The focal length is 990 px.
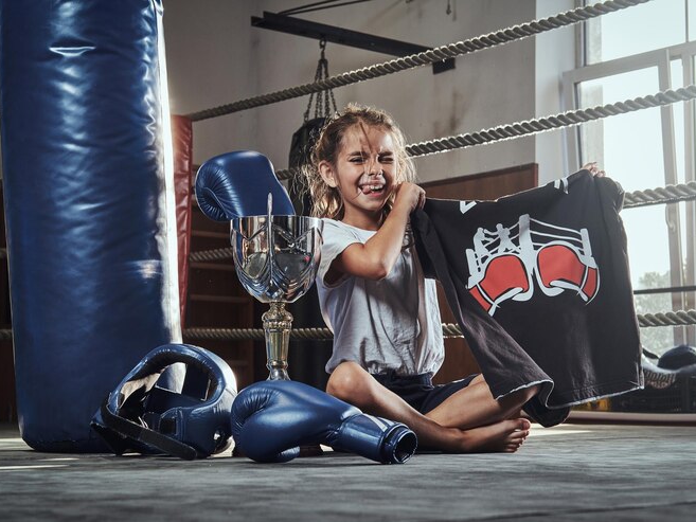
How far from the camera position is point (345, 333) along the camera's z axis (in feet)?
5.56

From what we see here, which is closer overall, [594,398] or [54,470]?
[54,470]

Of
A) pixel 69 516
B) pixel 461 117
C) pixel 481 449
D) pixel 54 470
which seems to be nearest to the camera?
pixel 69 516

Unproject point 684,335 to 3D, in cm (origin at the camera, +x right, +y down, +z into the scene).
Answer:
(156, 34, 460)

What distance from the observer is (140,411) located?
1.51 metres

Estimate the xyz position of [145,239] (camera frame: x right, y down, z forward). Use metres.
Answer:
(-0.34, -0.04, 1.65)

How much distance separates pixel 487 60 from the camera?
5.22m

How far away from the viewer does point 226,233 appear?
5882mm

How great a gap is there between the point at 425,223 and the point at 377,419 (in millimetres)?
498

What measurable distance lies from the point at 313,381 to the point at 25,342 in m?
3.14

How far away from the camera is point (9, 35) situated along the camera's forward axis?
171 centimetres

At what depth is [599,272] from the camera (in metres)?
1.68

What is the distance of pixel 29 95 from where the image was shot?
1.68m

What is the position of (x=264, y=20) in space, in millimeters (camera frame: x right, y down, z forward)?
(-409, -1176, 4865)

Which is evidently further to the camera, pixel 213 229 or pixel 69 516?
pixel 213 229

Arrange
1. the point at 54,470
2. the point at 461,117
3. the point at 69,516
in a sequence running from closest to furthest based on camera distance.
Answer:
the point at 69,516 → the point at 54,470 → the point at 461,117

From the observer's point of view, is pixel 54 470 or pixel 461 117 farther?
pixel 461 117

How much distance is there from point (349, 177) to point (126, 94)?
41 centimetres

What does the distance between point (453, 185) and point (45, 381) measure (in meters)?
3.93

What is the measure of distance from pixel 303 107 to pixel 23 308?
15.4 ft

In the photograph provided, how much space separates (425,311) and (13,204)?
2.37ft

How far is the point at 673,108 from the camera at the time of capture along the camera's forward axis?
4739mm

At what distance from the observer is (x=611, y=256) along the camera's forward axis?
1669mm
